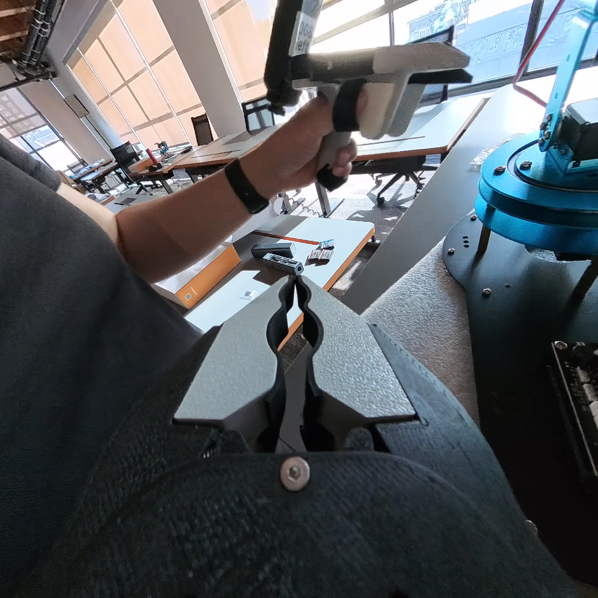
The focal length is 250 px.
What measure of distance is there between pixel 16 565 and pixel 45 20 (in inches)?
307.68

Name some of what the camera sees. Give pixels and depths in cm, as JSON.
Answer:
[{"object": "turntable", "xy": [533, 194], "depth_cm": 14.9}, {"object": "orange box", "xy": [204, 278], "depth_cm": 93.2}, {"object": "circuit board", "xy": [576, 388], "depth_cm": 12.4}]

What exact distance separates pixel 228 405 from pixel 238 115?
5366mm

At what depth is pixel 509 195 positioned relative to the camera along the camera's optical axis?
155 mm

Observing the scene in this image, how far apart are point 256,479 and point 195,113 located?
21.398ft

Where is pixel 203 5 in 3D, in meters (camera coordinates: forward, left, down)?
(3.363, 1.284, -3.935)

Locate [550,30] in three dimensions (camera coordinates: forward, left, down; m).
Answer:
(2.155, -2.163, -2.302)

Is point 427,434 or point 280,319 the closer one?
point 427,434

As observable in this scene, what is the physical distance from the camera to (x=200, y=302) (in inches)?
36.74

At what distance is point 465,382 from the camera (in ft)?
0.529

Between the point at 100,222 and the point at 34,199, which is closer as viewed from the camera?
the point at 34,199

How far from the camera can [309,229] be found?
105.2 cm

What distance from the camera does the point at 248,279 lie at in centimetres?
94.1

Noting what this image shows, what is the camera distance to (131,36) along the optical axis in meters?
4.506

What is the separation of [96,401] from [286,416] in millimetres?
157

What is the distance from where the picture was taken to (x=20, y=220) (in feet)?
0.639

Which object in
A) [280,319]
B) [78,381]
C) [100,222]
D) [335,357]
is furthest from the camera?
[100,222]

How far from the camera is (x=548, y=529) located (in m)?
0.108
